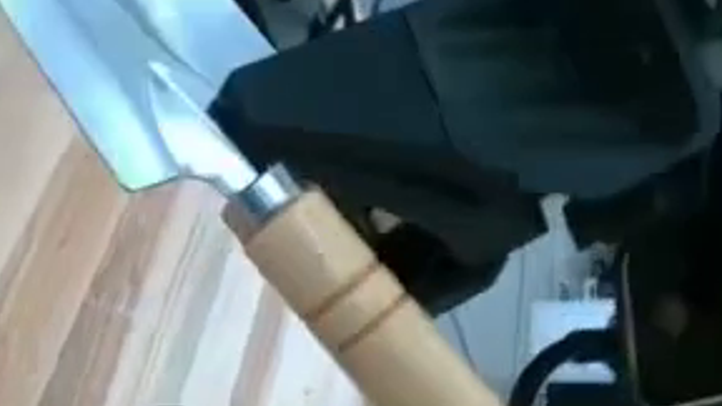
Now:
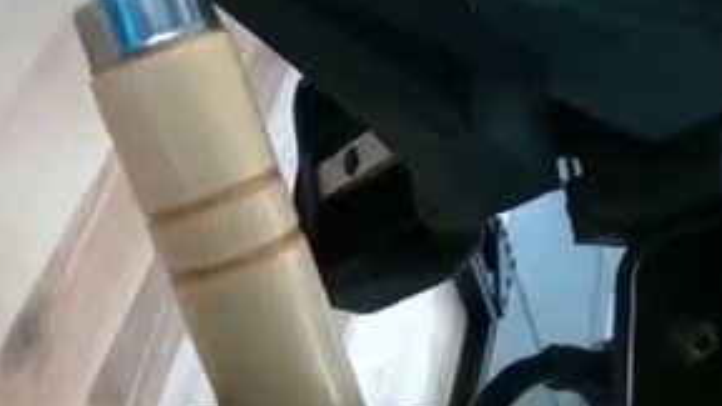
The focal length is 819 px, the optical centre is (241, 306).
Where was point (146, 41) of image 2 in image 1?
moved
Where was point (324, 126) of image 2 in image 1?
hidden
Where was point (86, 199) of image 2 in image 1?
[18, 248]
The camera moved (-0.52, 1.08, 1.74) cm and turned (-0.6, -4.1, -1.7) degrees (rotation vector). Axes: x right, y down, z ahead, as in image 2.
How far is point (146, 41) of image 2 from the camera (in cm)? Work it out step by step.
Same point in image 1: it moved, so can't triangulate
Depth ≈ 8.5 cm
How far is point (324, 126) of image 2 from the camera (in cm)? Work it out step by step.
Same point in image 1: hidden, so can't triangulate
Depth ≈ 19.5 cm
